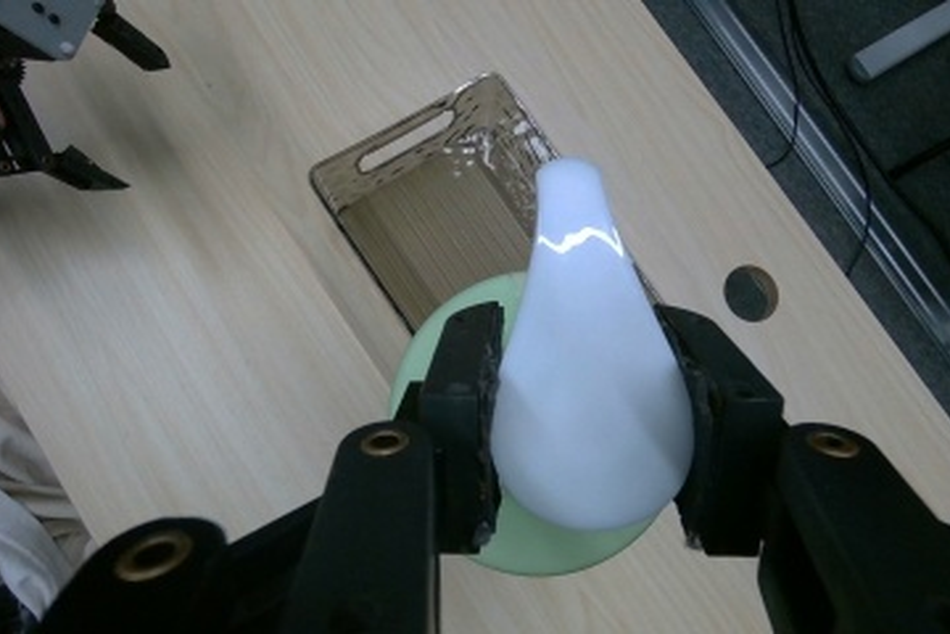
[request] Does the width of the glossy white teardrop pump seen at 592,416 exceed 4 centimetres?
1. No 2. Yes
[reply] 1.
